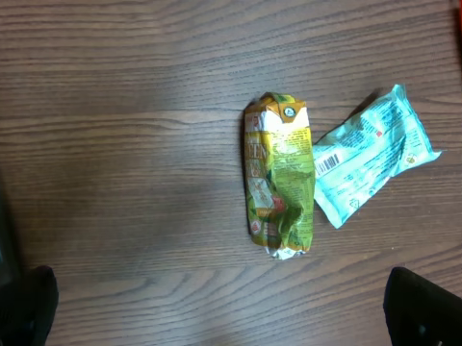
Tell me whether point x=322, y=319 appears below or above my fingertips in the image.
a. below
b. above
a
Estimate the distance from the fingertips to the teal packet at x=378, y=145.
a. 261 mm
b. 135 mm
a
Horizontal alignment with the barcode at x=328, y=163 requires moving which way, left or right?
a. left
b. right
b
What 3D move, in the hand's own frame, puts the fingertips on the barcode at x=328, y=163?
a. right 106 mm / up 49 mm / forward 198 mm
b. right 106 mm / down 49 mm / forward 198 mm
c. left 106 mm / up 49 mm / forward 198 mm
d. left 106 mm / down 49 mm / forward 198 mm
b
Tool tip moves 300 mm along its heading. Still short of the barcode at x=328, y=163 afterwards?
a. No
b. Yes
a
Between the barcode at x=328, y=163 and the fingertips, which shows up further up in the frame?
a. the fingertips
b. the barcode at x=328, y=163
b
